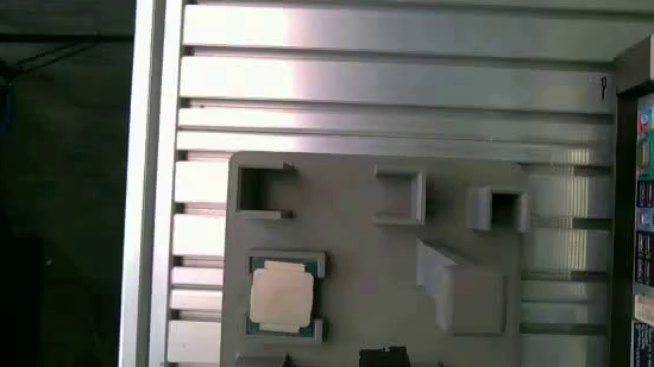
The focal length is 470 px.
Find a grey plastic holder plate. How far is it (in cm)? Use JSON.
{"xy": [331, 197], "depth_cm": 34.8}
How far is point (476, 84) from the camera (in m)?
0.357
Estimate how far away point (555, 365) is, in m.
0.351
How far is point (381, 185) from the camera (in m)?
0.348
